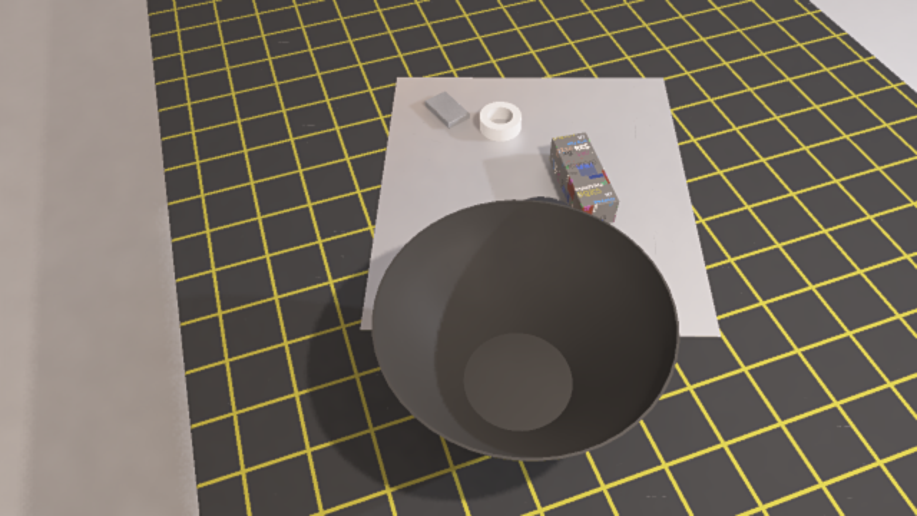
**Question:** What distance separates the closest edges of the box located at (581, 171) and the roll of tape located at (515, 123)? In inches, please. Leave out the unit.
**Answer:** 2

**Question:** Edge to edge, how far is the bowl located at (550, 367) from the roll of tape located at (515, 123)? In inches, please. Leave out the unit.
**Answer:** 9

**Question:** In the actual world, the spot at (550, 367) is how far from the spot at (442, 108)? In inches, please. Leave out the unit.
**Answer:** 15

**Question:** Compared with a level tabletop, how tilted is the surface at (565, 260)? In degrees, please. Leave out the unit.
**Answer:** 59

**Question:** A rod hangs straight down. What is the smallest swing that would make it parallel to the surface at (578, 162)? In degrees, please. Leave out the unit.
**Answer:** 90

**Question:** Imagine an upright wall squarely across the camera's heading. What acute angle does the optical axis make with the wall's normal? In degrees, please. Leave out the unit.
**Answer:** 53

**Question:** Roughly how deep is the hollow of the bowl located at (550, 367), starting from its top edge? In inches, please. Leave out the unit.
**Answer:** 5

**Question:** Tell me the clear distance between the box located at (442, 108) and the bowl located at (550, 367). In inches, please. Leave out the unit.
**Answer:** 10

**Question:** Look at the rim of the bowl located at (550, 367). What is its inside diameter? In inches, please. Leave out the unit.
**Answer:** 10

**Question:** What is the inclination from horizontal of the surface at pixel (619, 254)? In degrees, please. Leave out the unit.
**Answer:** 67

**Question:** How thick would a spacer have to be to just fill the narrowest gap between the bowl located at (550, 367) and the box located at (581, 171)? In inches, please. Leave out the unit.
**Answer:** 4

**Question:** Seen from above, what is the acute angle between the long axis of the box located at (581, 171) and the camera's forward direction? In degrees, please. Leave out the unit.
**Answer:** 10

